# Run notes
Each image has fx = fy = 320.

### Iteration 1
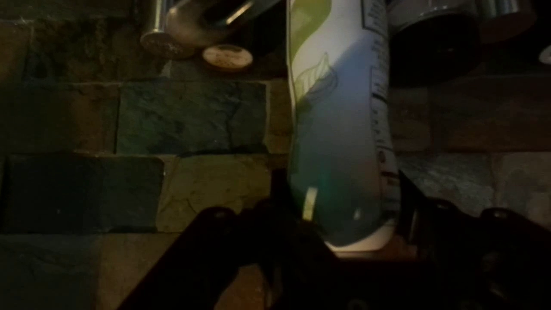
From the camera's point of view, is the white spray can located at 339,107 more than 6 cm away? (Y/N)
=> Y.

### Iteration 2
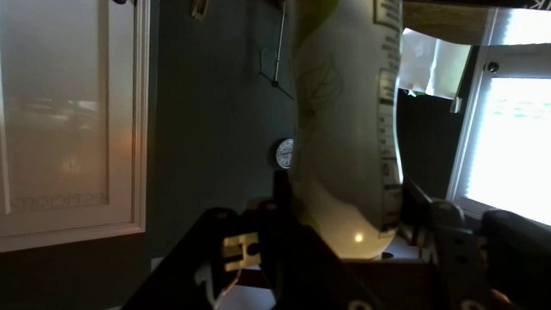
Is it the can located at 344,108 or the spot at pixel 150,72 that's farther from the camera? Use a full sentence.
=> Between the can located at 344,108 and the spot at pixel 150,72, the more distant from the lens is the spot at pixel 150,72.
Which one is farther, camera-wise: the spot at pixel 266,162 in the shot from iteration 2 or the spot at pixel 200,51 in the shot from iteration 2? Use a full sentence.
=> Between the spot at pixel 200,51 in the shot from iteration 2 and the spot at pixel 266,162 in the shot from iteration 2, the one that lies farther from the camera is the spot at pixel 266,162 in the shot from iteration 2.
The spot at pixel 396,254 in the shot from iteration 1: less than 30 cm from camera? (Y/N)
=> Y.
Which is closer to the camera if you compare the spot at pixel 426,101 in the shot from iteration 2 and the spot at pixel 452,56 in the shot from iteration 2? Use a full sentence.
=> Checking the spot at pixel 426,101 in the shot from iteration 2 against the spot at pixel 452,56 in the shot from iteration 2, the one with less depth is the spot at pixel 452,56 in the shot from iteration 2.
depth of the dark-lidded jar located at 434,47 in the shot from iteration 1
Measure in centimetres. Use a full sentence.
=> The distance from the camera to the dark-lidded jar located at 434,47 in the shot from iteration 1 is 15.8 cm.
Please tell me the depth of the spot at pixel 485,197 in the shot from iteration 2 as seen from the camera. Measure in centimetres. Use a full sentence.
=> Seen from the camera, the spot at pixel 485,197 in the shot from iteration 2 lies at a depth of 264.6 cm.
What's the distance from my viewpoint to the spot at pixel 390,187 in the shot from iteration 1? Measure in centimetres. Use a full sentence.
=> The depth at the spot at pixel 390,187 in the shot from iteration 1 is 12.9 cm.
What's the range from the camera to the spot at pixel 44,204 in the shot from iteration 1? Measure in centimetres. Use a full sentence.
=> The spot at pixel 44,204 in the shot from iteration 1 is at a depth of 19.5 cm.
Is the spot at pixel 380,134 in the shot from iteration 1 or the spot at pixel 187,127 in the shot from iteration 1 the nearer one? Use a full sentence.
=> The nearer to the camera, of the spot at pixel 380,134 in the shot from iteration 1 and the spot at pixel 187,127 in the shot from iteration 1, is the spot at pixel 380,134 in the shot from iteration 1.
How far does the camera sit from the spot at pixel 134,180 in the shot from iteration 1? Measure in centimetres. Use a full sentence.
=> The estimated depth of the spot at pixel 134,180 in the shot from iteration 1 from the camera is 19.6 cm.
